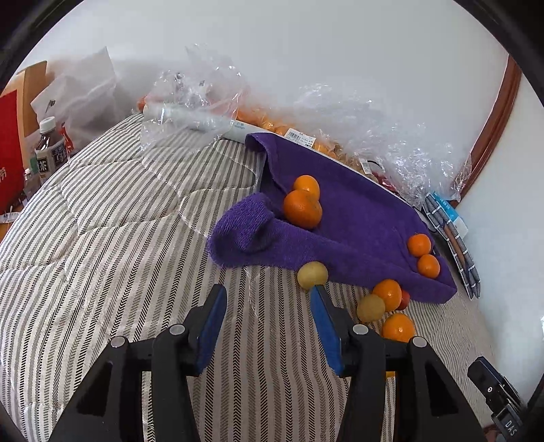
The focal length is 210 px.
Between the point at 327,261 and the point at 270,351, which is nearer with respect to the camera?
the point at 270,351

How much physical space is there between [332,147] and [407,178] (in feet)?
0.625

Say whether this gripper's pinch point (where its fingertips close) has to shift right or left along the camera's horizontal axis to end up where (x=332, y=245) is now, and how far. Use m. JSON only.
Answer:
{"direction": "right", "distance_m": 0.051}

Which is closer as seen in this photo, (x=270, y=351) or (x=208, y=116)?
(x=270, y=351)

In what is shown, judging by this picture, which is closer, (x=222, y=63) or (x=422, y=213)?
(x=222, y=63)

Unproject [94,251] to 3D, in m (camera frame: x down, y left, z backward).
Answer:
(0.012, 0.131, -0.116)

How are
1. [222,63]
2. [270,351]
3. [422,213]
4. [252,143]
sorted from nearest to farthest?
1. [270,351]
2. [222,63]
3. [252,143]
4. [422,213]

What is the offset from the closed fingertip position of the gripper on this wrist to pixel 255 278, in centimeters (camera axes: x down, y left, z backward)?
(-0.2, 1.0, -3.0)

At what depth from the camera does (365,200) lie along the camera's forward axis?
1.091 ft

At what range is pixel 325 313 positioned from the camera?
9.0cm

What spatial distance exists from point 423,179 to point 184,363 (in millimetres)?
513

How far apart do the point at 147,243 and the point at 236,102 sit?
0.661ft

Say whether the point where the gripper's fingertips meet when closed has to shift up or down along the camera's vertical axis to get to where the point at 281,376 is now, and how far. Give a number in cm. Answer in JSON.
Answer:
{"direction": "down", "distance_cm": 5.6}

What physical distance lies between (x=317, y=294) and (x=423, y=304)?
0.229 m

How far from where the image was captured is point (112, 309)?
0.099 m

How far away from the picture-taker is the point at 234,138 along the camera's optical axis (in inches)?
12.23

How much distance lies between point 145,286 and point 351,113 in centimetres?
49.5

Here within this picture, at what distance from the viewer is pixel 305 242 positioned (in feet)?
0.528

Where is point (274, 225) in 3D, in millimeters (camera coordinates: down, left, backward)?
(-7, -4, -153)

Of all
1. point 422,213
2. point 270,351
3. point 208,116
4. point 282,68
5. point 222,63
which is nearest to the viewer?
point 270,351

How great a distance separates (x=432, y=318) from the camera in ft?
0.683

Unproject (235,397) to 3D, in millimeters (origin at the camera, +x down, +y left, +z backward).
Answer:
(93, 19, -93)

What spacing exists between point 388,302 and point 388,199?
0.248 meters

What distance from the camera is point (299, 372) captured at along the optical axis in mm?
118

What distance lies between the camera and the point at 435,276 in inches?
9.12

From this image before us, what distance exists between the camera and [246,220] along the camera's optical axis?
14.6 centimetres

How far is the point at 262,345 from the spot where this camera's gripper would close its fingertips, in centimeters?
3.9
